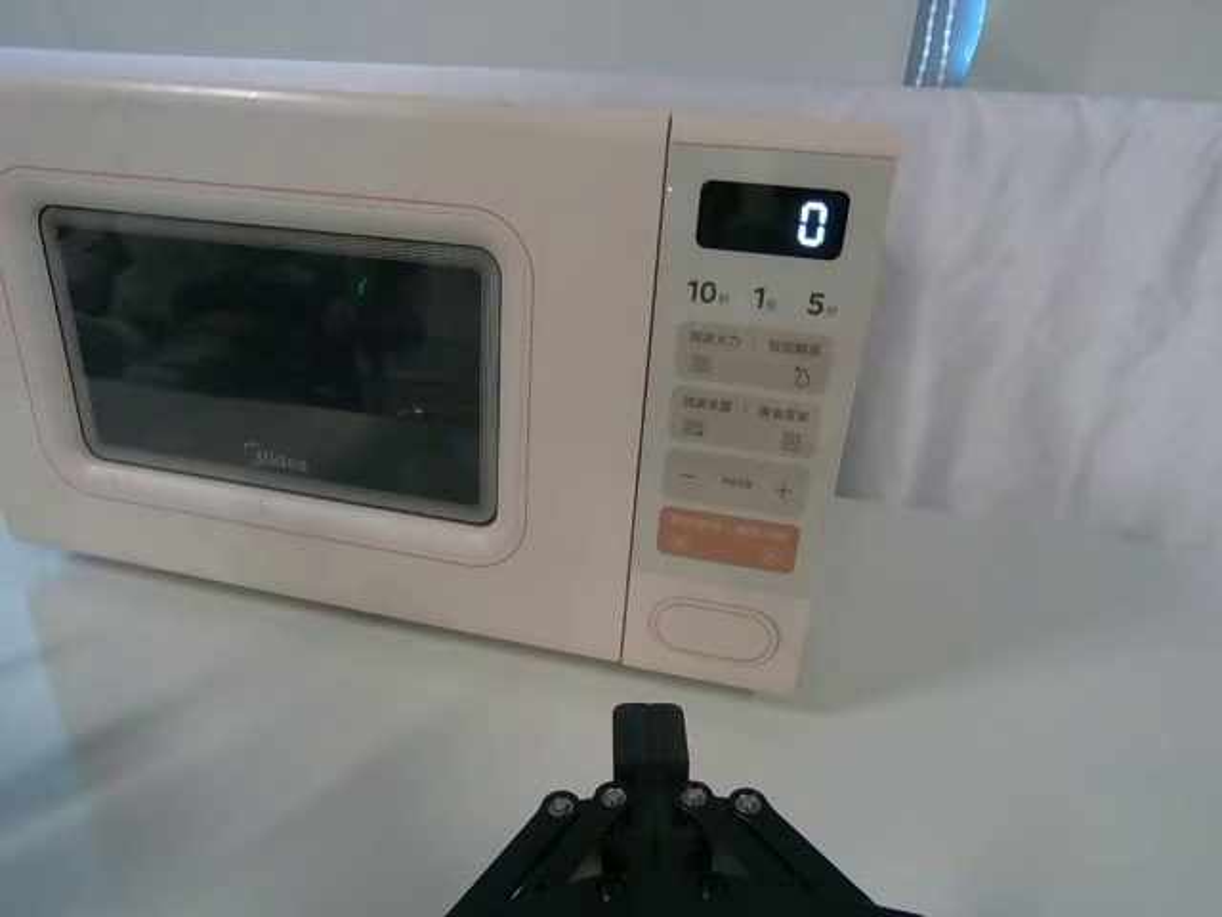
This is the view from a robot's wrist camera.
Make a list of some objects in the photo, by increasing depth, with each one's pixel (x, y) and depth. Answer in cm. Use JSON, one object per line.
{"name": "pink microwave oven", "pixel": [518, 358], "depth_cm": 31.1}
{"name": "white cloth", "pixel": [1045, 342], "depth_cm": 59.0}

